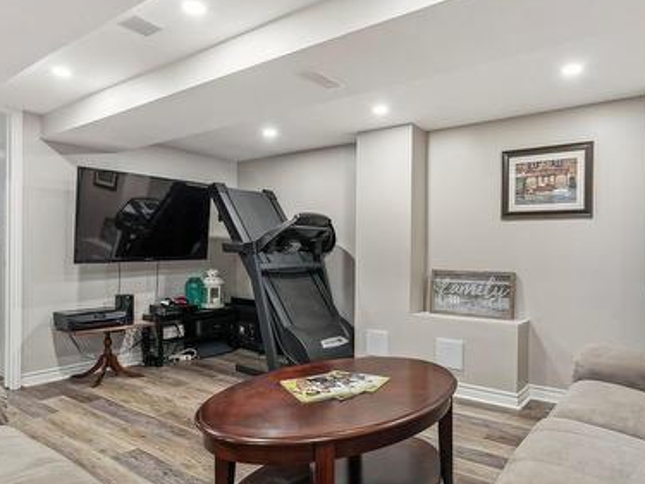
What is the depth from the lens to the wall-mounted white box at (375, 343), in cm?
402.0
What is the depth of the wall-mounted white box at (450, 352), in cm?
362.1
